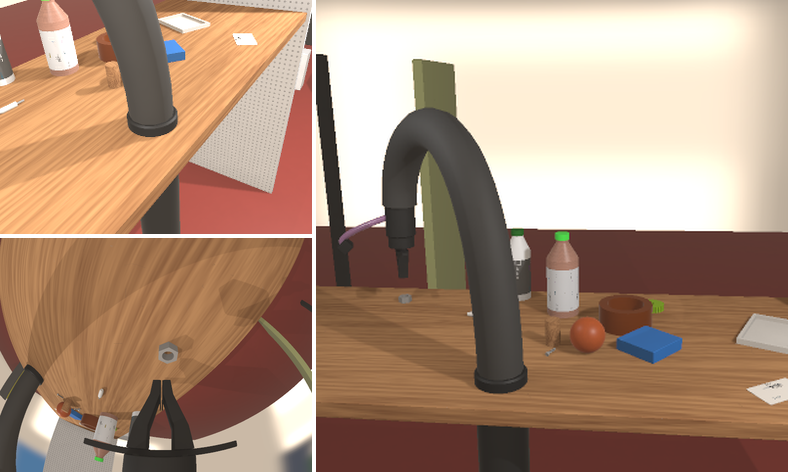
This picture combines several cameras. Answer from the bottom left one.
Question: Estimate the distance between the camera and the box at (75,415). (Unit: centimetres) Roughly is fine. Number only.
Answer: 43

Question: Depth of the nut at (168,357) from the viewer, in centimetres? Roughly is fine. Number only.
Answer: 17

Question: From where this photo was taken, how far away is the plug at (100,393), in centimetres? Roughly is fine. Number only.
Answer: 26

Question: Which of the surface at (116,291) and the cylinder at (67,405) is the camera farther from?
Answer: cylinder at (67,405)

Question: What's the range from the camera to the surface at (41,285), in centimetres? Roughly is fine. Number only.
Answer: 11

